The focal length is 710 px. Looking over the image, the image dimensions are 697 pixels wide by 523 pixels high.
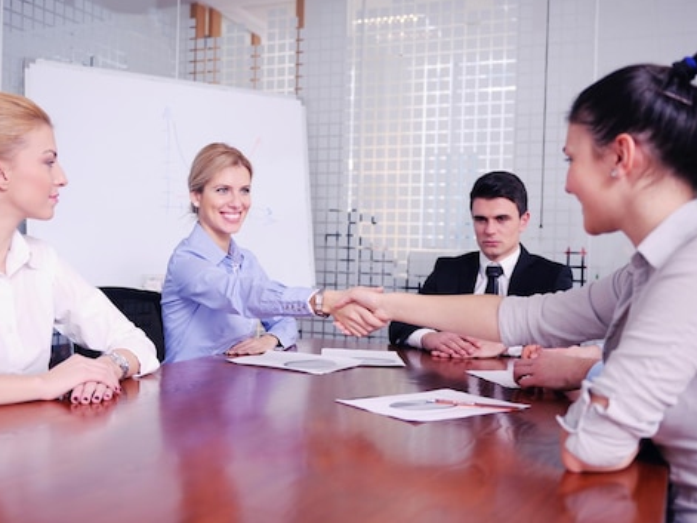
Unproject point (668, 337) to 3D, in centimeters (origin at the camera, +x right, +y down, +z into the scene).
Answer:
(47, 11, 106)

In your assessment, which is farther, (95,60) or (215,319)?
(95,60)

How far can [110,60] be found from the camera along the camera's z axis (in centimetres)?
453

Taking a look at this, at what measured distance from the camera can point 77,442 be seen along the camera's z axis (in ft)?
3.83

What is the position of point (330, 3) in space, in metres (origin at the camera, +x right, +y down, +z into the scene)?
(-0.13, -1.82, 5.06)

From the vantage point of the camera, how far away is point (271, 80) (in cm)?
516

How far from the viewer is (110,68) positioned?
448cm

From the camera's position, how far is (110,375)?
157 cm

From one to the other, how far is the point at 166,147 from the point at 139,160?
189 mm

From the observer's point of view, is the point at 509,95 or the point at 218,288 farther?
the point at 509,95

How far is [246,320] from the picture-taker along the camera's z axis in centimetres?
288

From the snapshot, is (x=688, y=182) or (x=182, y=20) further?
(x=182, y=20)

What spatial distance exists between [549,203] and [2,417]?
377cm

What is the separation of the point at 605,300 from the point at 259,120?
337 cm

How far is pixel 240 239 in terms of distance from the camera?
4.39 m

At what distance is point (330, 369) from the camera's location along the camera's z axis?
2019 mm

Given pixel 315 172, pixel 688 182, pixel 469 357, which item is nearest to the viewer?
pixel 688 182

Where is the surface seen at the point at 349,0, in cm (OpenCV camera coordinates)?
(1, -184, 504)

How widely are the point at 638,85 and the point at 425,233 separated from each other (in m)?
3.61

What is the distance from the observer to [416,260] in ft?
16.0

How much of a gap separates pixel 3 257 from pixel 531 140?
11.4 feet

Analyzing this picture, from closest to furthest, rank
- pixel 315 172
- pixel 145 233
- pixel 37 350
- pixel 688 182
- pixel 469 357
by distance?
pixel 688 182, pixel 37 350, pixel 469 357, pixel 145 233, pixel 315 172

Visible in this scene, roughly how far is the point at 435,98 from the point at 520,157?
0.71 meters
